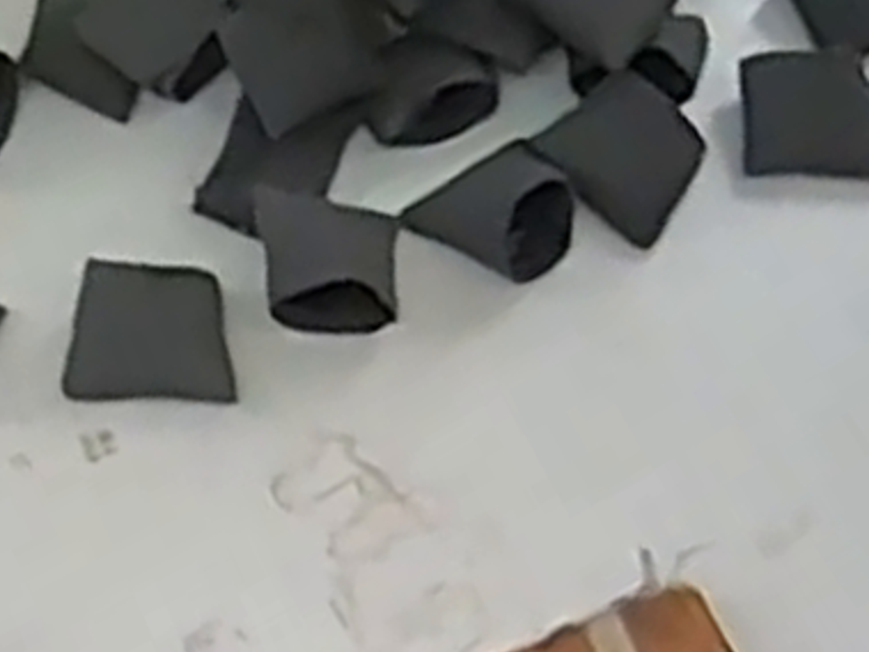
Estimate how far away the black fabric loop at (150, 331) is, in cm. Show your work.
Edges: (61, 379), (236, 380)
Real size ≈ 4.5 cm
Size in pixels = √((236 - 61)² + (380 - 379)²) = 175 px
Focal length ≈ 1730 px
Depth = focal length × real size / size in pixels = 1730 × 4.5 / 175 = 44.5 cm
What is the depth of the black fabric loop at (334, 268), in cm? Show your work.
Edges: (323, 198), (323, 334)
Real size ≈ 3.6 cm
Size in pixels = 334 - 198 = 136 px
Depth = focal length × real size / size in pixels = 1730 × 3.6 / 136 = 45.8 cm
